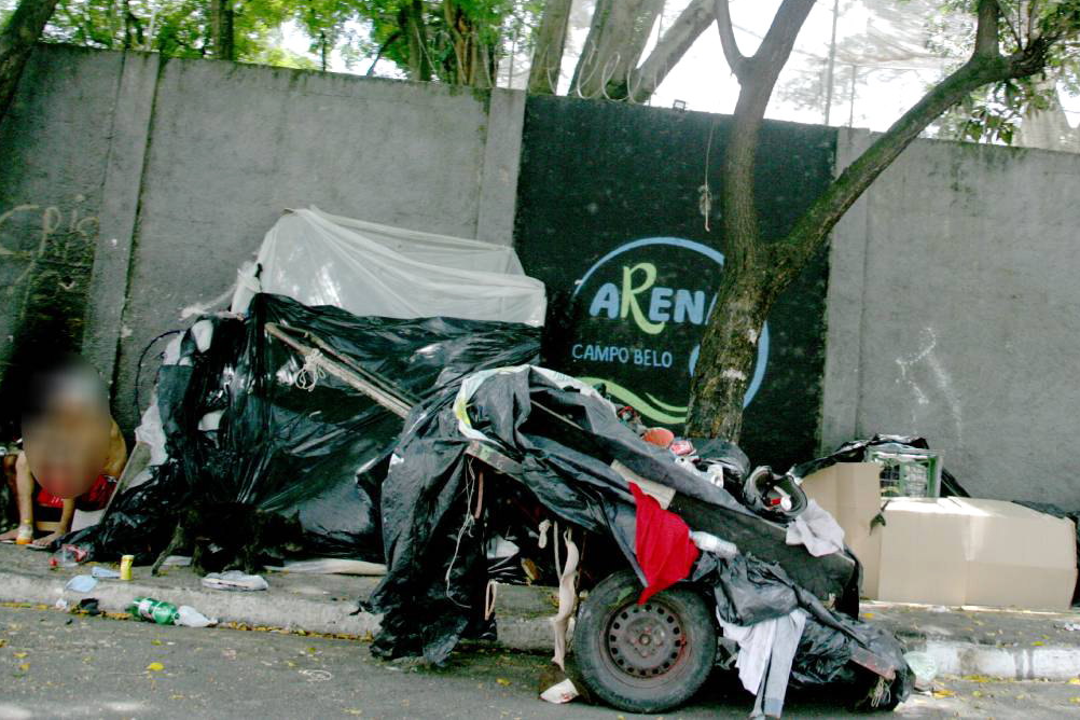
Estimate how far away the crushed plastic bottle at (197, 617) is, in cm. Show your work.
Edges: (177, 615), (217, 621)
Actual size ≈ 22.2 cm
Apparent size = √((217 − 177)² + (621 − 615)²) = 40 px
Focal length ≈ 1040 px
Depth = focal length × actual size ÷ apparent size = 1040 × 22.2 ÷ 40 = 577.2 cm
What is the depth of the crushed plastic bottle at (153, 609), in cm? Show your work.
Edges: (130, 605), (178, 617)
Actual size ≈ 27.0 cm
Apparent size = √((178 − 130)² + (617 − 605)²) = 49 px
Depth = focal length × actual size ÷ apparent size = 1040 × 27.0 ÷ 49 = 573.1 cm
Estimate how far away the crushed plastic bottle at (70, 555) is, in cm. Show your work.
Edges: (50, 559), (91, 556)
Actual size ≈ 24.9 cm
Apparent size = √((91 − 50)² + (559 − 556)²) = 41 px
Depth = focal length × actual size ÷ apparent size = 1040 × 24.9 ÷ 41 = 631.6 cm
